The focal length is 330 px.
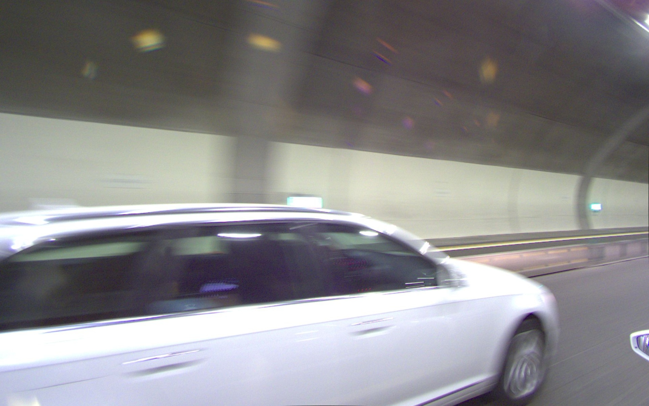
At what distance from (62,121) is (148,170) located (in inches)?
73.2

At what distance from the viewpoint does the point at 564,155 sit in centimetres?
1699

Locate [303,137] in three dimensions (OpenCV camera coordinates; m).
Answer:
(-0.69, -1.92, 9.87)

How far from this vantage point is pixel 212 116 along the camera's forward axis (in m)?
8.44

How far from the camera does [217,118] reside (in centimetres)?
852

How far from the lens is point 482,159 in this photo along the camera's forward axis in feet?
46.7

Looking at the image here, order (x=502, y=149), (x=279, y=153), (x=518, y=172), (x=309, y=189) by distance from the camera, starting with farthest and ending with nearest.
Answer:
(x=518, y=172) → (x=502, y=149) → (x=309, y=189) → (x=279, y=153)

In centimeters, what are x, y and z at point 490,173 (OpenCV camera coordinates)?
(728, -139, 1482)

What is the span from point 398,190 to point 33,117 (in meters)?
10.3

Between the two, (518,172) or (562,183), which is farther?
(562,183)

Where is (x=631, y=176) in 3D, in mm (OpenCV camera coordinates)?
(20441, -1891, 22325)

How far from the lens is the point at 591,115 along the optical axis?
1569 centimetres

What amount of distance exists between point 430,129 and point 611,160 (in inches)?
603

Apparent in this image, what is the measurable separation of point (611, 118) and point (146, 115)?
20.5m

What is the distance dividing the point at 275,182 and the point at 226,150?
1.65 meters

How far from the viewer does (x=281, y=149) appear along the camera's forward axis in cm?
963

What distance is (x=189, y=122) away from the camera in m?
8.22

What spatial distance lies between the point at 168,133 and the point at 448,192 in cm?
1054

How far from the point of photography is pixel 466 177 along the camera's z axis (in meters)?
14.1

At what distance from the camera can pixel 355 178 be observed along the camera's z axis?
36.7 ft

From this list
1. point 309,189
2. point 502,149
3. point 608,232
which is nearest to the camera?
point 309,189

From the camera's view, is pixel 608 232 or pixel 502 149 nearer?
pixel 502 149

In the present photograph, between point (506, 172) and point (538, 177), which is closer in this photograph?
point (506, 172)
